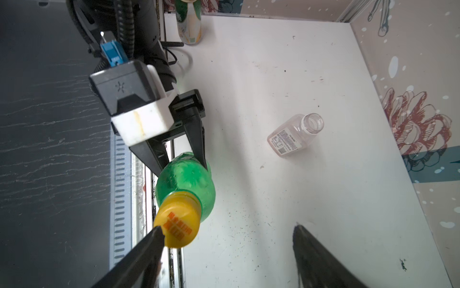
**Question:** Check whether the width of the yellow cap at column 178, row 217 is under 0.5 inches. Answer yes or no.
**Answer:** No

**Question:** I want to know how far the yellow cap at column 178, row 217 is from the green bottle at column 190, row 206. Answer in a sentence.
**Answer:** The 3D distance between the yellow cap at column 178, row 217 and the green bottle at column 190, row 206 comes to 0.4 inches.

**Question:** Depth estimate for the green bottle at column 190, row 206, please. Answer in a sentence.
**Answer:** The depth at the green bottle at column 190, row 206 is 4.1 inches.

